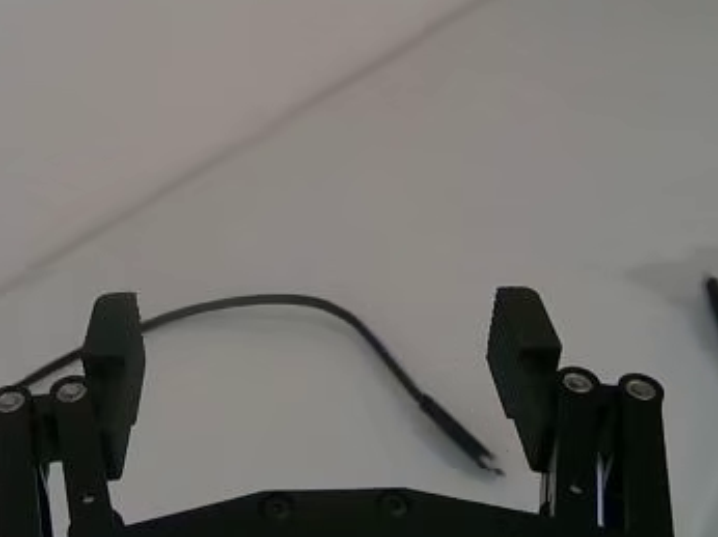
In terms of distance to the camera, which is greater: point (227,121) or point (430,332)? That's point (227,121).
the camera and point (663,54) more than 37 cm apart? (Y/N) Y
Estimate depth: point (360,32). That's 58.2 cm.
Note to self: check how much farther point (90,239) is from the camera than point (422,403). Something like 15.0 cm.
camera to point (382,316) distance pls Roughly 37.0 cm from the viewpoint.
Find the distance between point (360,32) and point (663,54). I'd say 20.7 cm.
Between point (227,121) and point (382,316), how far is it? Looks like 20.8 cm.
